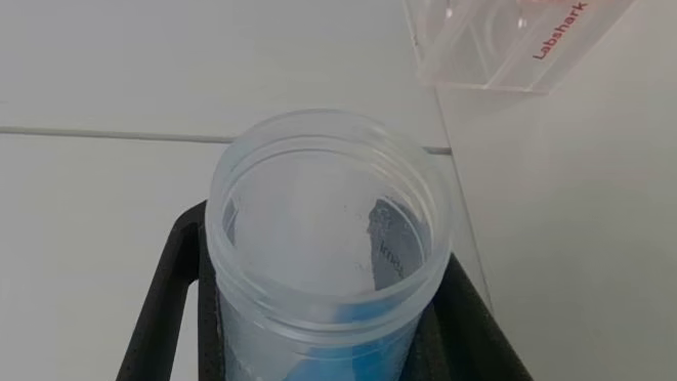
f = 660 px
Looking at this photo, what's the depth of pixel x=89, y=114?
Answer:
0.402 meters
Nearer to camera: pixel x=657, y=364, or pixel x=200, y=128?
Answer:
pixel x=657, y=364
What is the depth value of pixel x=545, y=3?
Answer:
0.326 meters
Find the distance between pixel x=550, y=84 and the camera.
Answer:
0.373 meters
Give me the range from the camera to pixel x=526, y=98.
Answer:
0.405 meters
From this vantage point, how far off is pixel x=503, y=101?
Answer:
0.425 meters
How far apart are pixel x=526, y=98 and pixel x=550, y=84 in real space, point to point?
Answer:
0.032 meters
